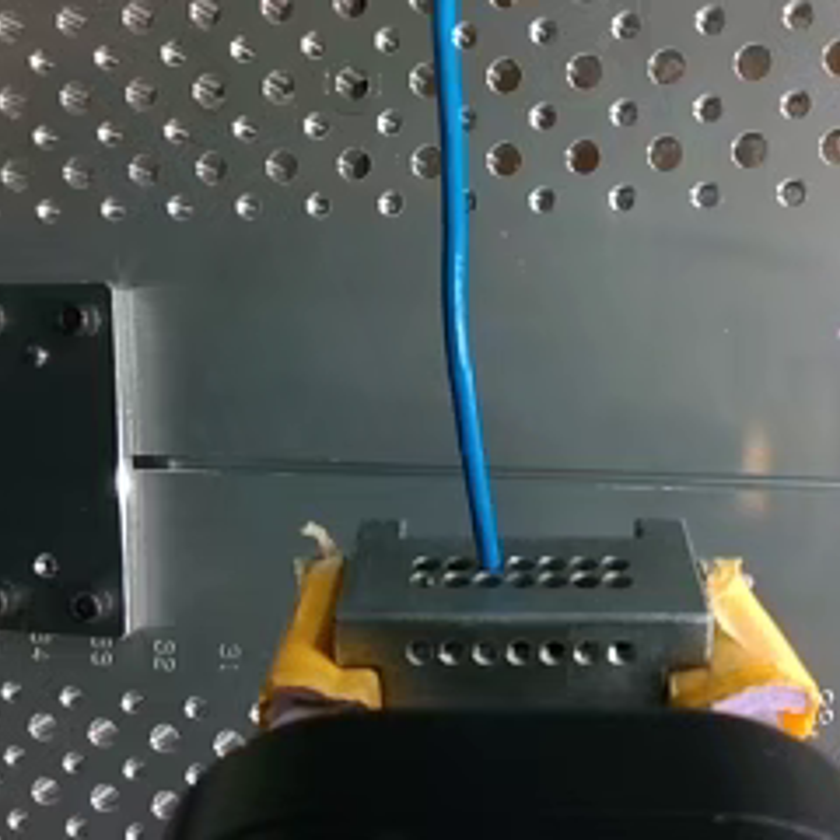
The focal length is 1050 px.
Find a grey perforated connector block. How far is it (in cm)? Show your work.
Pixel: (561, 631)
Opposite edges: (341, 614), (708, 614)
Span in pixels = 708 - 341 = 367 px
Actual span ≈ 4.0 cm
Distance from the camera = focal length · actual span / span in pixels = 1050 · 4.0 / 367 = 11.4 cm
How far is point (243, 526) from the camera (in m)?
0.292
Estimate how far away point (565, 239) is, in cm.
26.4
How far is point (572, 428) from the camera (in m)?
0.269
